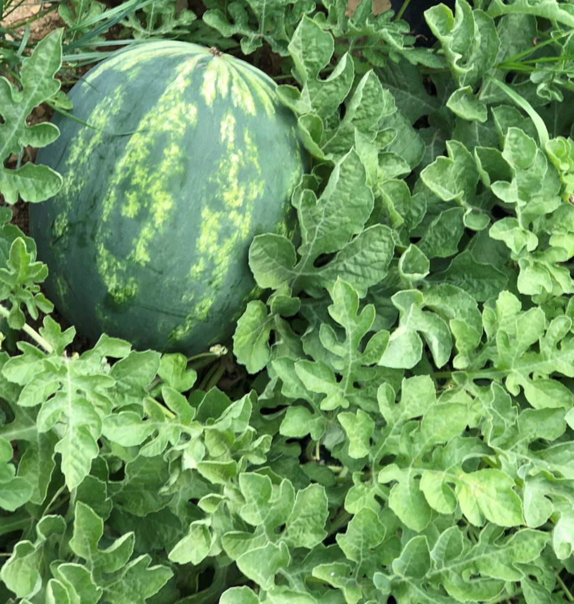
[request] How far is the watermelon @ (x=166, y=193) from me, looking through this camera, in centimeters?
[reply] around 84.2 centimeters
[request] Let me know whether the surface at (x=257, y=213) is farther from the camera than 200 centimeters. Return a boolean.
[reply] false
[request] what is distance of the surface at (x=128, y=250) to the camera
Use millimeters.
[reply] around 855 millimeters
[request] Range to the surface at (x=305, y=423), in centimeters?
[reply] around 88.8 centimeters
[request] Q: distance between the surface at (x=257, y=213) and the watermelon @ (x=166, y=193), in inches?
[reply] around 3.3 inches
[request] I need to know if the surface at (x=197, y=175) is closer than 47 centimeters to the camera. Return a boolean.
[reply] false
